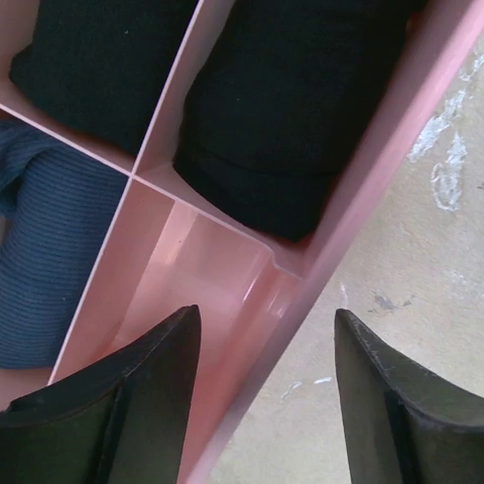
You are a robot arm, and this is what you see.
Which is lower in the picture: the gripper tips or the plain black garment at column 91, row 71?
The gripper tips are lower in the picture.
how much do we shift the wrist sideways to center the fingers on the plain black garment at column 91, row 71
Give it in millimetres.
The off-center distance of the plain black garment at column 91, row 71 from the gripper centerline is 51 mm left.
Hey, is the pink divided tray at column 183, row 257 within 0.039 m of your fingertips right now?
no
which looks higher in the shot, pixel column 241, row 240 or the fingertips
Pixel column 241, row 240 is higher in the shot.
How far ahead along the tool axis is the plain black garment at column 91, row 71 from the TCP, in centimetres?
The plain black garment at column 91, row 71 lies ahead of the gripper tips, along the gripper axis, by 4.2 cm.
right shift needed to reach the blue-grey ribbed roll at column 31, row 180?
no
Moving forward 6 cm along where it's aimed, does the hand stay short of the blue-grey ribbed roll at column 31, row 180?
no
